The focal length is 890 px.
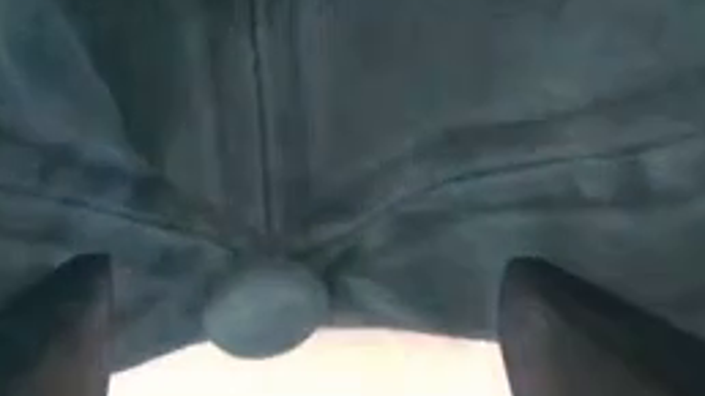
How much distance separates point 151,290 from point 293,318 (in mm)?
20

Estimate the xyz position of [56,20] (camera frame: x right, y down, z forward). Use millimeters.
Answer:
(-35, -21, 101)

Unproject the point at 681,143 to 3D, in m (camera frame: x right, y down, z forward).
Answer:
(0.039, -0.007, 0.114)

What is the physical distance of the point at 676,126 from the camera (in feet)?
0.374

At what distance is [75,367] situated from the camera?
0.081m

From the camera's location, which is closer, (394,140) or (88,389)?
(88,389)

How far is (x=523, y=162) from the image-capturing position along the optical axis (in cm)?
11.6

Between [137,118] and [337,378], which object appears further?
[337,378]

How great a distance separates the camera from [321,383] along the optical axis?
0.144m

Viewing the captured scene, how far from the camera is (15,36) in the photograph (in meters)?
0.095

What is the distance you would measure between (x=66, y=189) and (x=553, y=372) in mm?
59

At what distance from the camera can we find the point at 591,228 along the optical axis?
12.0cm

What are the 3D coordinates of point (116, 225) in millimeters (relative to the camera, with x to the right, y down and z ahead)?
(-29, 3, 107)

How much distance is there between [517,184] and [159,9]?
0.166 ft

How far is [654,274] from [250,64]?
0.059 metres

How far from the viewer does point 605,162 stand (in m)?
0.115

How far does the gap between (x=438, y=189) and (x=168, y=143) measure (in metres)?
0.035

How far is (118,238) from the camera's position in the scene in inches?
4.24

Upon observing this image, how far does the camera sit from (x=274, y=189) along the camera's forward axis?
0.116m

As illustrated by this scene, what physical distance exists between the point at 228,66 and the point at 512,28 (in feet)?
0.118

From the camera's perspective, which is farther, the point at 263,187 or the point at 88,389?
the point at 263,187
